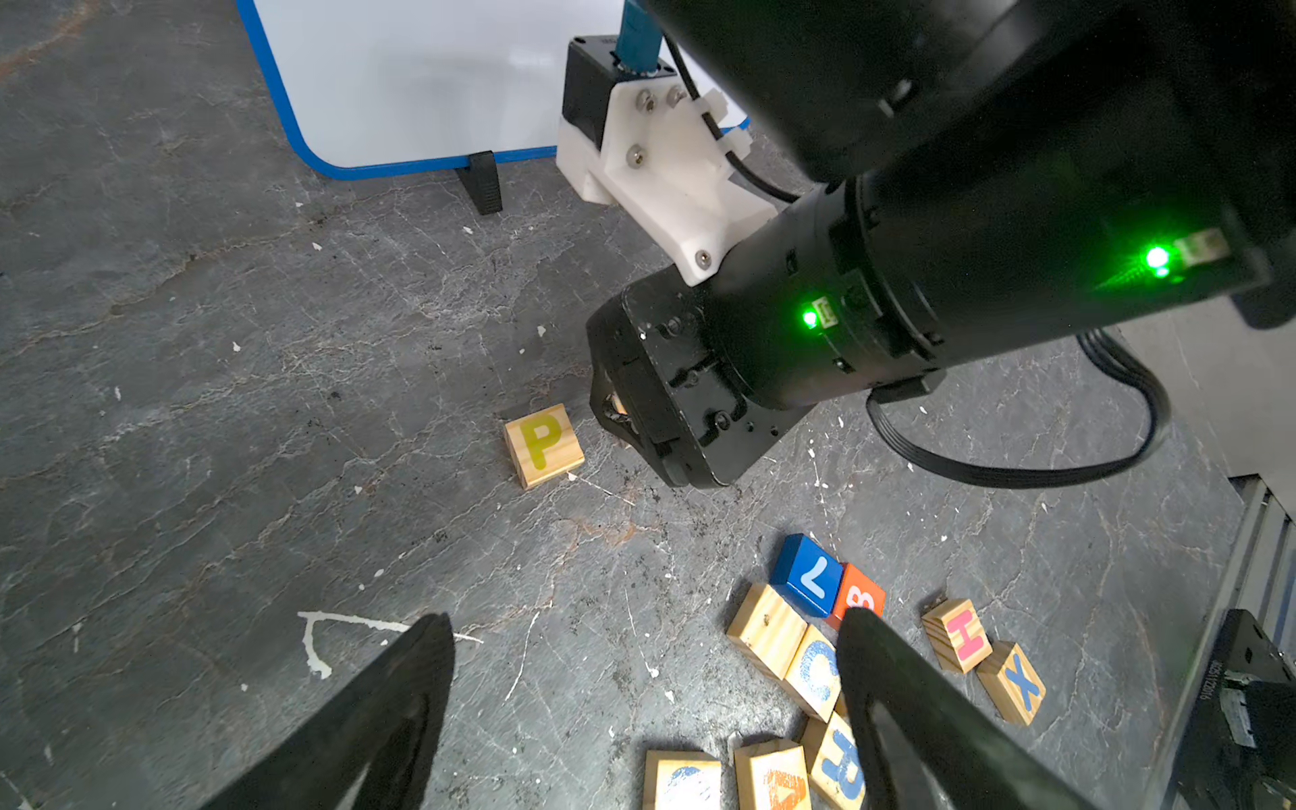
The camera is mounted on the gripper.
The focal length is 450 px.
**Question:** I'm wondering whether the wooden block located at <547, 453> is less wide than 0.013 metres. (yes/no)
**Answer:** no

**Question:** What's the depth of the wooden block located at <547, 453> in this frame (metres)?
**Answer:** The z-distance from the camera to the wooden block located at <547, 453> is 0.215 metres.

